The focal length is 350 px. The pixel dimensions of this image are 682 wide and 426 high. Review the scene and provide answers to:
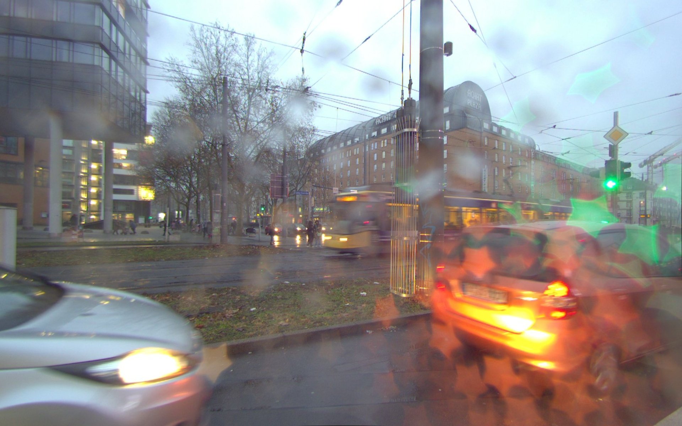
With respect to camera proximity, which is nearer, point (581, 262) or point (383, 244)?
point (581, 262)

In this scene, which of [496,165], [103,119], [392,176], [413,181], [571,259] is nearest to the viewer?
[571,259]

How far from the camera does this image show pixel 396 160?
6248 mm

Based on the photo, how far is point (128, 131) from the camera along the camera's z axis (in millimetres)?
35475

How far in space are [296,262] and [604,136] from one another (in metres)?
10.4

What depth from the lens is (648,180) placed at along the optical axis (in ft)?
31.8

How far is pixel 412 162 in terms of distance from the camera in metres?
6.12

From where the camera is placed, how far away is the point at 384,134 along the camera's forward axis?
6260 millimetres

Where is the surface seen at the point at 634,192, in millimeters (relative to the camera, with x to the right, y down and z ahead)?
(8191, -618, 9857)

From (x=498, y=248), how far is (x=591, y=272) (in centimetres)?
87

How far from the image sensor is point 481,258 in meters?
3.90

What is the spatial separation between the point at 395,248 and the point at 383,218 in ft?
1.89

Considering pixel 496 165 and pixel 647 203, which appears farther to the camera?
pixel 496 165

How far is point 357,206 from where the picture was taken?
18.0 m

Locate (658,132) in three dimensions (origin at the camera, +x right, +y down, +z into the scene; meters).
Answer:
(8.54, -2.16, 9.51)

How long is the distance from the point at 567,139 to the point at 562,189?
148 centimetres

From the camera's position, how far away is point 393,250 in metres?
6.27

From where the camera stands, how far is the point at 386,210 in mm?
6298

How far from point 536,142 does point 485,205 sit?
33.1 ft

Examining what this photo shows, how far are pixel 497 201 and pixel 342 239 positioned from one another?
35.6 feet

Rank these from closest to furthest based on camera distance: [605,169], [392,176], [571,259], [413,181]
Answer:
[571,259] → [413,181] → [392,176] → [605,169]

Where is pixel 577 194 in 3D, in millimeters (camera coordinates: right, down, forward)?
(7120, -611, 10651)

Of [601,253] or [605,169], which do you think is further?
[605,169]
